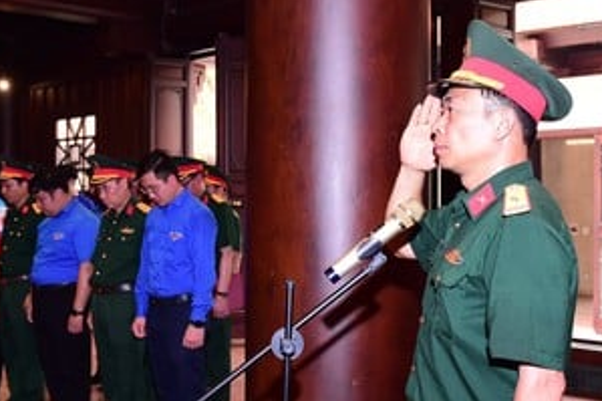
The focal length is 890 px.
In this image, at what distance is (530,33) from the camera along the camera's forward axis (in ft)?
29.4

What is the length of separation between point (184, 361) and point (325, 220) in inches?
71.3

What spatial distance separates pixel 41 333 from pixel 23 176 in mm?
1058

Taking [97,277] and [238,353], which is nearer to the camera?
[97,277]

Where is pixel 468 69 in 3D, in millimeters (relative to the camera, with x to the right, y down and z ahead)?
(332, -263, 1826)

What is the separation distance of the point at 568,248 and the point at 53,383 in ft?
12.7

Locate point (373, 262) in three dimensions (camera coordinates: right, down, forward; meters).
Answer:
(0.15, 0.13, 1.91)

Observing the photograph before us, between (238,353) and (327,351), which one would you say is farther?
(238,353)

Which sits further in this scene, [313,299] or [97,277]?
[97,277]

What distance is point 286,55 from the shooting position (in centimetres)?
276

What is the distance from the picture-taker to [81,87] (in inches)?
418

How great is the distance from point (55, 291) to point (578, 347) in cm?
372

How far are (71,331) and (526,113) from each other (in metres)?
3.53

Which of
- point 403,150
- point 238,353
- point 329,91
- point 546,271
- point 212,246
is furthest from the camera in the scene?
point 238,353

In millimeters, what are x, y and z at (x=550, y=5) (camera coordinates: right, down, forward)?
(2276, -1797, 8438)

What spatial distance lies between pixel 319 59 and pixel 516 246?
1.21 metres

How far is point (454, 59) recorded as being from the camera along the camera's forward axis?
7.00m

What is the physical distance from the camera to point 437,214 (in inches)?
81.9

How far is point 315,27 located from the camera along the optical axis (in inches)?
107

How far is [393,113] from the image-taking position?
107 inches

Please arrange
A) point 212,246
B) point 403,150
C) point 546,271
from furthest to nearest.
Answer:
1. point 212,246
2. point 403,150
3. point 546,271

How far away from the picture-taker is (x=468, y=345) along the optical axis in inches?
69.0

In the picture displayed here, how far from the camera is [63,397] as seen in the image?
490cm
